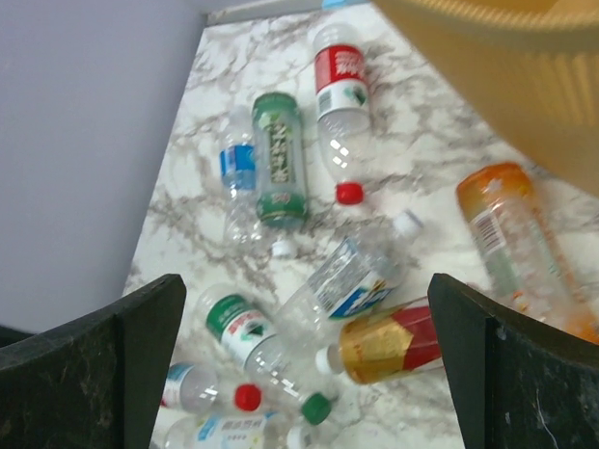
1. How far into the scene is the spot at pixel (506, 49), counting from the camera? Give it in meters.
0.147 m or so.
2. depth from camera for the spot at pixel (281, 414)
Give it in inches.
It's 19.0 in away.
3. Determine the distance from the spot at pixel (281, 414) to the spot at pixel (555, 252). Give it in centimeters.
It's about 34.1 cm.
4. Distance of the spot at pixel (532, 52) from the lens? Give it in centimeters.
The spot at pixel (532, 52) sits about 13.9 cm away.
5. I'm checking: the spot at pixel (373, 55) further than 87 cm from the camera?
No.
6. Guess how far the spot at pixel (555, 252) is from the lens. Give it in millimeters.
It's roughly 321 mm from the lens.
